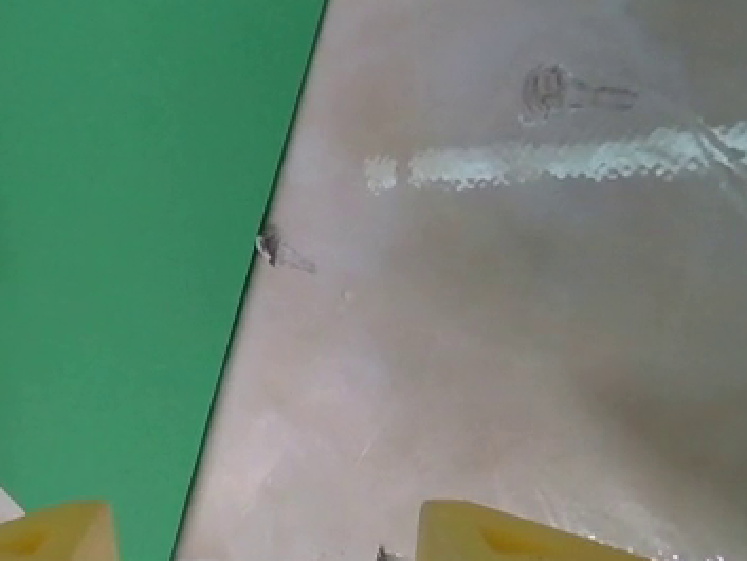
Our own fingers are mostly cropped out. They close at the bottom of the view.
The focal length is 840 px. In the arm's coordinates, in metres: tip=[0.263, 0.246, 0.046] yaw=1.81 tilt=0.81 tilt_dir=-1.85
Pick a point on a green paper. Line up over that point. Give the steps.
Green paper: pixel (166, 109)
Spot straight below the gripper: (443, 449)
Offset right in the image ~ -0.057 m
Offset up in the image ~ 0.052 m
Image right, in the arm's axes = (cos(yaw), sin(yaw)) = (cos(1.81), sin(1.81)) = (-0.237, 0.972)
Image up, in the arm's axes = (-sin(yaw), cos(yaw)) = (-0.972, -0.237)
Move = offset right * image right + offset up * image up = -0.057 * (-0.237, 0.972) + 0.052 * (-0.972, -0.237) = (-0.037, -0.068) m
New position = tip + move = (0.263, 0.246) + (-0.037, -0.068) = (0.226, 0.178) m
Distance to move = sqrt((-0.037)**2 + (-0.068)**2) = 0.077 m
Lined up already (within 0.02 m)? 0.077 >= 0.02, so no
